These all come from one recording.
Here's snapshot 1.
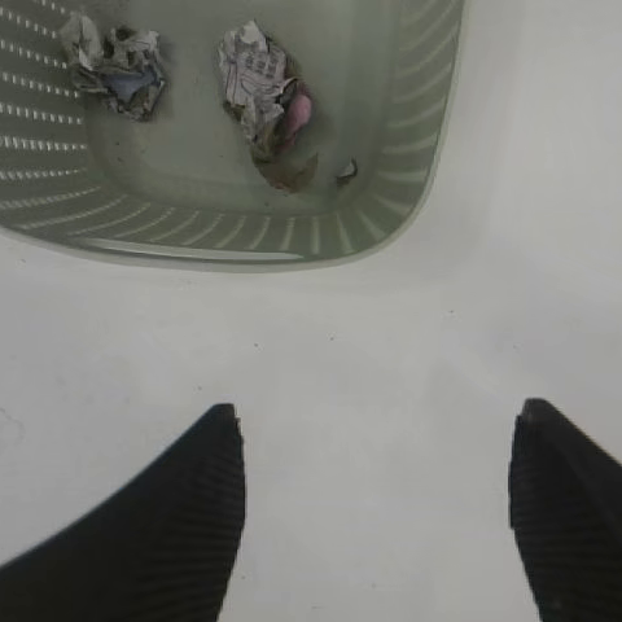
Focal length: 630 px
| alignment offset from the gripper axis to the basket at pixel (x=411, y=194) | 1.3 centimetres to the right and 1.7 centimetres up |
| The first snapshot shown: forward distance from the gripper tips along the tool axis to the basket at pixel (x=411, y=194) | 9.4 centimetres |
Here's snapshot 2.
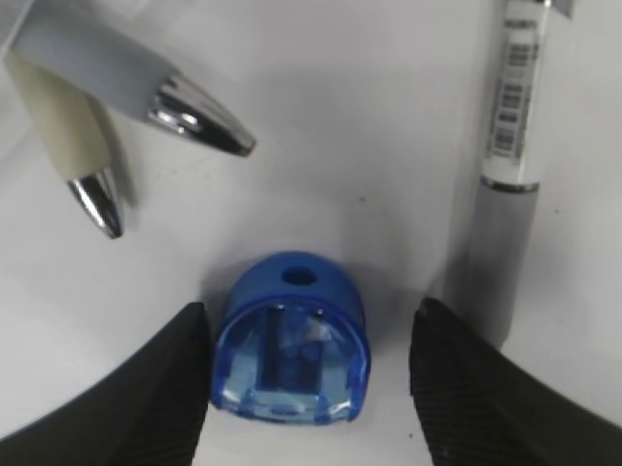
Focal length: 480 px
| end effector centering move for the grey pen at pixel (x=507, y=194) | 4.0 centimetres to the right and 3.7 centimetres up |
